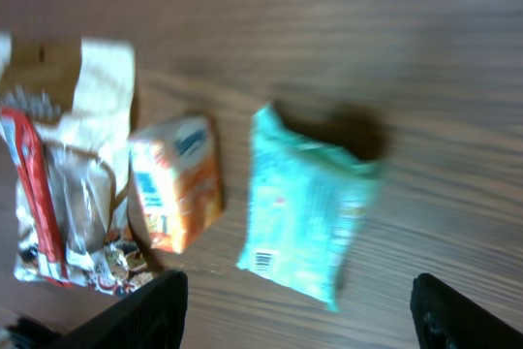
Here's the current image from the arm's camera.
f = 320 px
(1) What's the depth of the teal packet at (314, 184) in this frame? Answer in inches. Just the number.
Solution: 6.6
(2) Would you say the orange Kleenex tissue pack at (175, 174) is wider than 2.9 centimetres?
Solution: Yes.
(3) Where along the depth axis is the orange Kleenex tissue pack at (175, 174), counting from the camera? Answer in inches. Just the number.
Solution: 6.9
